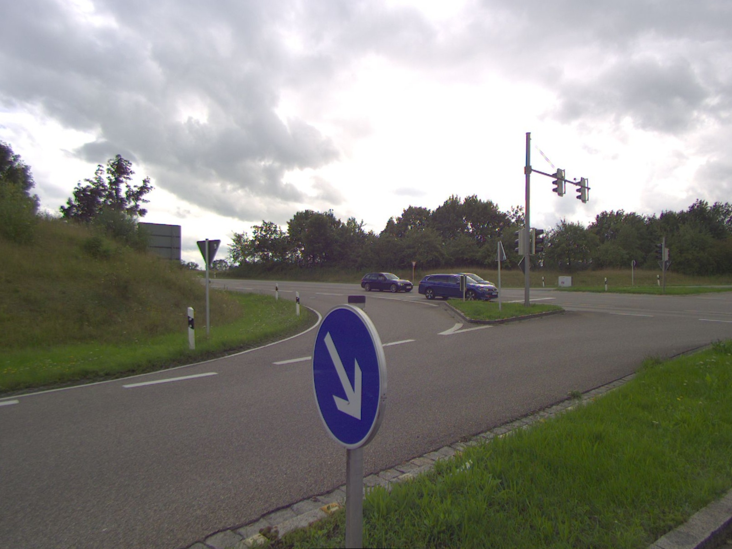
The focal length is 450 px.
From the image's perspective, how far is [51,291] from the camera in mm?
12908

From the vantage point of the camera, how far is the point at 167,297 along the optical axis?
56.5 ft

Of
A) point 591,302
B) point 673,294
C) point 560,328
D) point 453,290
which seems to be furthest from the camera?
point 673,294

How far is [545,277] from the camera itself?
51241mm

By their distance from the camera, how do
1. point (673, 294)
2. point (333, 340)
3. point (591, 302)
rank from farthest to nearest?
point (673, 294) > point (591, 302) > point (333, 340)

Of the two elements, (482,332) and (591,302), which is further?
(591,302)

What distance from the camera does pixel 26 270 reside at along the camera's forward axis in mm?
13186

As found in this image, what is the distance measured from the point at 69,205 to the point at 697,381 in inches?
2074

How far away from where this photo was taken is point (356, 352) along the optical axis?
9.81 m

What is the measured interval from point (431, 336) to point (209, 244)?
21.2ft

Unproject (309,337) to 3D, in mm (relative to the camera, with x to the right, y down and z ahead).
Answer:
(-1563, 1690, 12541)

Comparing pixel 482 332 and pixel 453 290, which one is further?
pixel 453 290

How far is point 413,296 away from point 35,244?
18.4 meters

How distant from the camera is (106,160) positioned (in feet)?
99.6

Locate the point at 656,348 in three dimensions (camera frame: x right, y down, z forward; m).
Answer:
(6.42, 1.59, 10.03)

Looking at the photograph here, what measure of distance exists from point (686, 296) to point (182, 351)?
2789cm

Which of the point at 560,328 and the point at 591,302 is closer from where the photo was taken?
the point at 560,328

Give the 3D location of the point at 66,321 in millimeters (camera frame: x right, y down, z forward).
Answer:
(-7925, 1193, 11826)

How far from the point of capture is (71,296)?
42.8ft

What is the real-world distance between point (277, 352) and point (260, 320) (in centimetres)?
704

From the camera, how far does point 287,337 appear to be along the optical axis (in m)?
12.7

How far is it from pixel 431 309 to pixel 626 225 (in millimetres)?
58670

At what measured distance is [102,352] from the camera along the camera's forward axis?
29.8 feet
